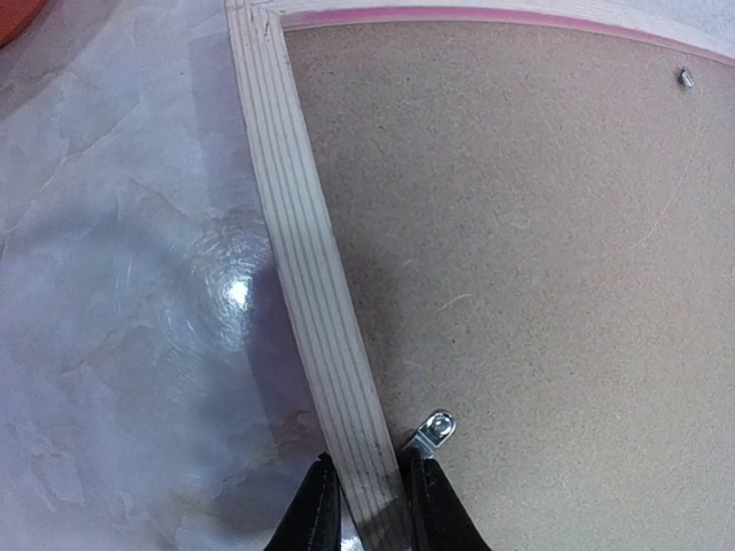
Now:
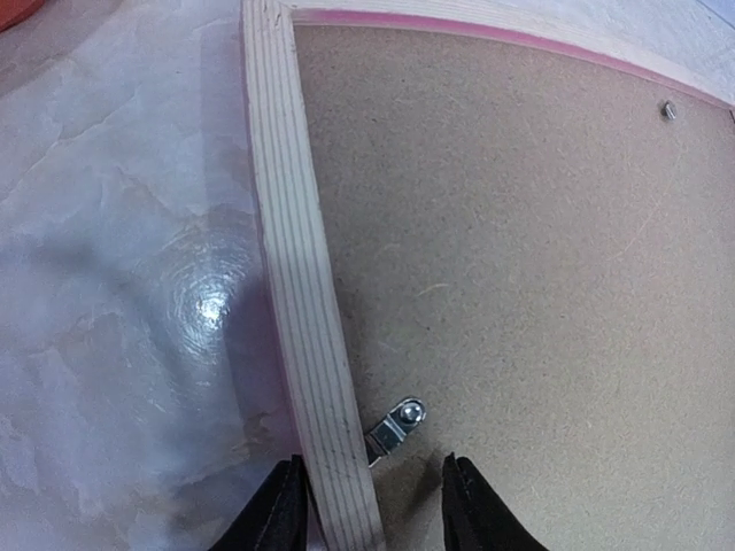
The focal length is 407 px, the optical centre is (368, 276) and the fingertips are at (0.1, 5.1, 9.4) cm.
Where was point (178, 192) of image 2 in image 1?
[195, 197]
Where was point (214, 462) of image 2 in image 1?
[255, 461]
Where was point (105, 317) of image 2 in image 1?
[134, 330]
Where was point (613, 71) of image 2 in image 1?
[626, 42]
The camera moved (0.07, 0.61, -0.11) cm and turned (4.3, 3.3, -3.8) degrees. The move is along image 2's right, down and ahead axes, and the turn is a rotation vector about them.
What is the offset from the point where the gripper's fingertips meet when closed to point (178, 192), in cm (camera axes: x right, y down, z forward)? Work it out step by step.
Same point in image 1: (195, 197)
Lens distortion: too large to triangulate
Depth by eye: about 10.1 cm
Right of the camera: about -5.2 cm
Down from the camera: about -2.3 cm
Offset = (right, down, depth) - fingertips = (-5.2, -2.3, 10.1) - (0.1, 5.1, 9.4) = (-5.3, -7.4, 0.7) cm
Is that point where the fingertips would close? no
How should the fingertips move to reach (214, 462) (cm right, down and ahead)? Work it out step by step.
Same point in image 1: (255, 461)
Lens distortion: too large to triangulate
Depth by eye: about 9.4 cm
Right of the camera: about -4.1 cm
Down from the camera: about 4.9 cm
Offset = (right, down, depth) - fingertips = (-4.1, 4.9, 9.4) - (0.1, 5.1, 9.4) = (-4.2, -0.2, 0.0) cm
Is that point where the fingertips would close? maybe
